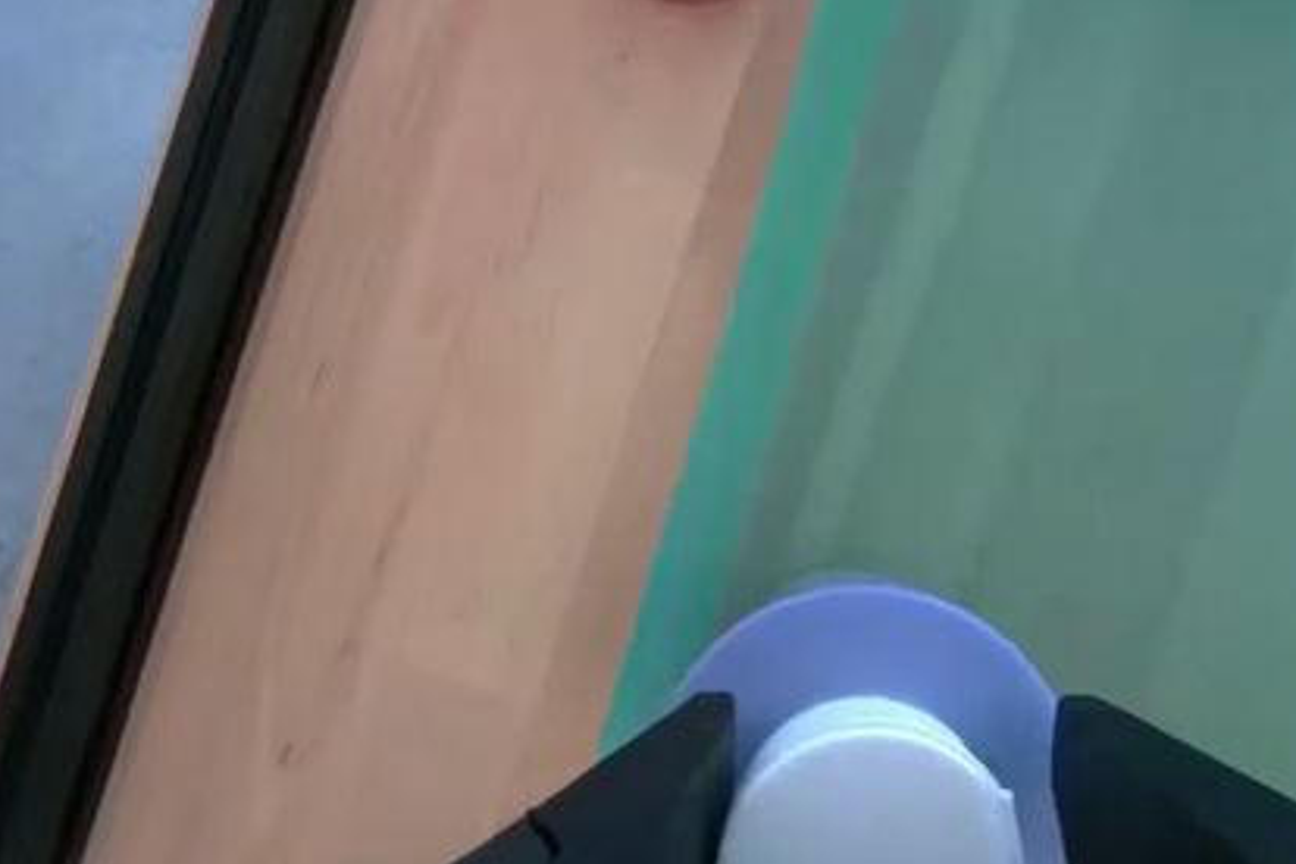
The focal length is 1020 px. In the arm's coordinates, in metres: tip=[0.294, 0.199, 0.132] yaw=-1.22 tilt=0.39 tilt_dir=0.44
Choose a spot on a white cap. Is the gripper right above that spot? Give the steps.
White cap: at (868, 849)
Going straight down, the gripper lands at: (892, 738)
Gap right in the picture ≈ -0.003 m
Gap up in the picture ≈ -0.008 m
Picture right, in the arm's axes = (cos(yaw), sin(yaw)) = (cos(-1.22), sin(-1.22)) = (0.344, -0.939)
Picture up, in the arm's axes = (-sin(yaw), cos(yaw)) = (0.939, 0.344)
Move = gap right · picture right + gap up · picture up = -0.003 · (0.344, -0.939) + (-0.008) · (0.939, 0.344) = (-0.009, 0.000) m
Target = tip + move = (0.294, 0.199) + (-0.009, 0.000) = (0.285, 0.199) m
Length of the move = √((-0.009)² + 0.000²) = 0.009 m
Lined up (within 0.02 m)? 0.009 < 0.02, so yes
